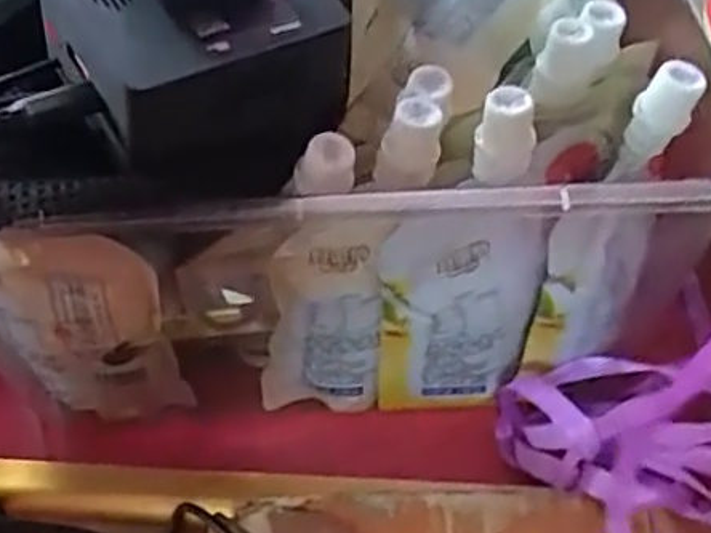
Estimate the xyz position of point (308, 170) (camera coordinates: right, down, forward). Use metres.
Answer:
(-0.015, -0.030, 0.281)

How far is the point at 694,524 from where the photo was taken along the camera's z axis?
29.5 cm

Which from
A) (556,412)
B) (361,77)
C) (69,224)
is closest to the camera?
(69,224)

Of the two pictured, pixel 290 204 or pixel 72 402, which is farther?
pixel 72 402

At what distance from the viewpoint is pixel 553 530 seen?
29.9cm

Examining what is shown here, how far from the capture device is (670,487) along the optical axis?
0.985 feet

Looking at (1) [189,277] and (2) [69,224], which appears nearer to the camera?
(2) [69,224]

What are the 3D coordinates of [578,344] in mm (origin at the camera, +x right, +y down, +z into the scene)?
(84, 30, 343)

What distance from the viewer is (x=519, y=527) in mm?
300

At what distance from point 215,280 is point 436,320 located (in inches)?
3.33

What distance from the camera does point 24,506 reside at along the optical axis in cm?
34.7

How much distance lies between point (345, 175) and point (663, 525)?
0.502 ft

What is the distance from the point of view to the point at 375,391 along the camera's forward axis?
0.373 metres

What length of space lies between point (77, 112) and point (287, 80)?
65 mm

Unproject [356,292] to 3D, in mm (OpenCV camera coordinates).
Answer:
(0, 9, 323)

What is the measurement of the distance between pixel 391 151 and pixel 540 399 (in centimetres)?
10.5

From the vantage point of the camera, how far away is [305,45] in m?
0.284

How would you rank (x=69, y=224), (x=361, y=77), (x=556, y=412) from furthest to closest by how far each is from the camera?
(x=361, y=77) → (x=556, y=412) → (x=69, y=224)

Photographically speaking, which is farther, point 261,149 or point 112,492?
point 112,492

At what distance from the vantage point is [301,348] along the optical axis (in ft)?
1.116

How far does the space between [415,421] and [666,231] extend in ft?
0.422

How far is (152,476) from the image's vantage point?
1.140 feet

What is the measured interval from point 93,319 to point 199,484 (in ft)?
0.249
